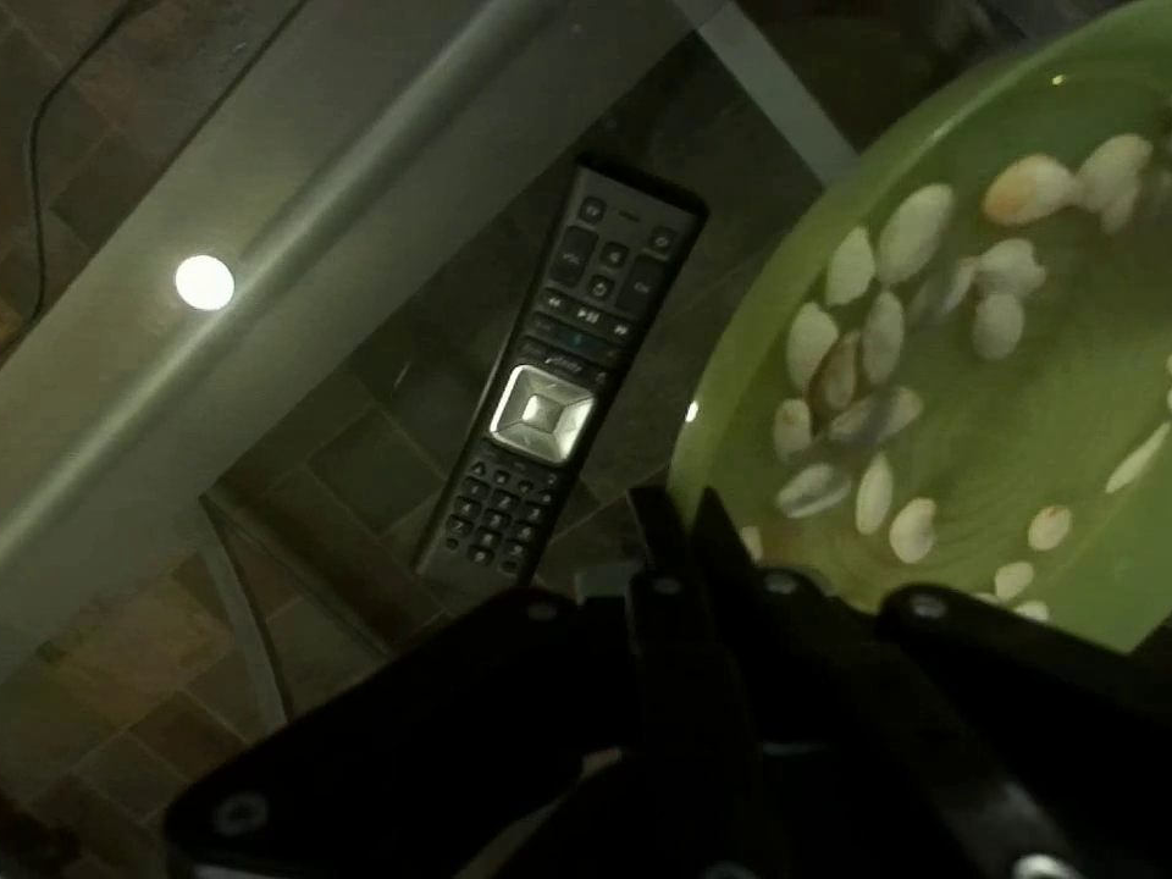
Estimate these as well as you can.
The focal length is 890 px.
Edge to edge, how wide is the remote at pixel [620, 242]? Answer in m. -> 0.046
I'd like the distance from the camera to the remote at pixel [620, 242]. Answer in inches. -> 12.5
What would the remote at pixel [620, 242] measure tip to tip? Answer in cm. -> 18.2
